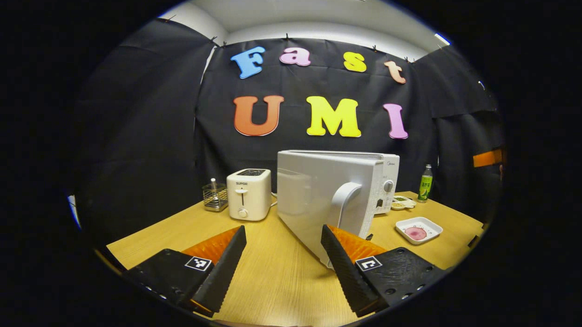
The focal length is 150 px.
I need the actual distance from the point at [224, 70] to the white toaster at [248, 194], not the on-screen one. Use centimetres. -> 92.3 cm
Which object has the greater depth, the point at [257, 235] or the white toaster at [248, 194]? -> the white toaster at [248, 194]
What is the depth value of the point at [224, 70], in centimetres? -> 73.2 cm
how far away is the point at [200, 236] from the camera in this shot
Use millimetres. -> 281 mm
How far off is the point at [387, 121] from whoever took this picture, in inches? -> 29.9 in
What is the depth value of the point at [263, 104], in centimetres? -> 78.2 cm
